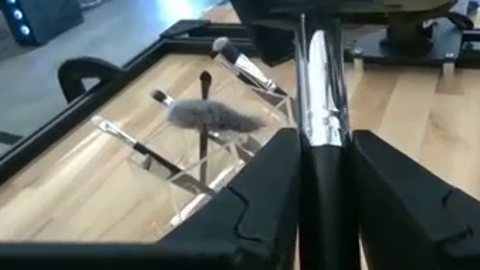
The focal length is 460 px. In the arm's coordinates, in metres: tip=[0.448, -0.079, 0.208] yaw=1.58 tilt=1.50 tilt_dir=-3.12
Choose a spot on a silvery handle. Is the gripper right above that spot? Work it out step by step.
Silvery handle: at (321, 103)
Going straight down, the gripper lands at: (328, 153)
Gap right in the picture ≈ 0.000 m
Gap up in the picture ≈ 0.002 m
Picture right, in the arm's axes = (cos(yaw), sin(yaw)) = (cos(1.58), sin(1.58)) = (-0.009, 1.000)
Picture up, in the arm's axes = (-sin(yaw), cos(yaw)) = (-1.000, -0.009)
Move = gap right · picture right + gap up · picture up = 0.000 · (-0.009, 1.000) + 0.002 · (-1.000, -0.009) = (-0.002, 0.000) m
Goal = tip + move = (0.448, -0.079) + (-0.002, 0.000) = (0.446, -0.079) m
Length of the move = √((-0.002)² + 0.000²) = 0.002 m
Lined up (within 0.02 m)? 0.002 < 0.02, so yes
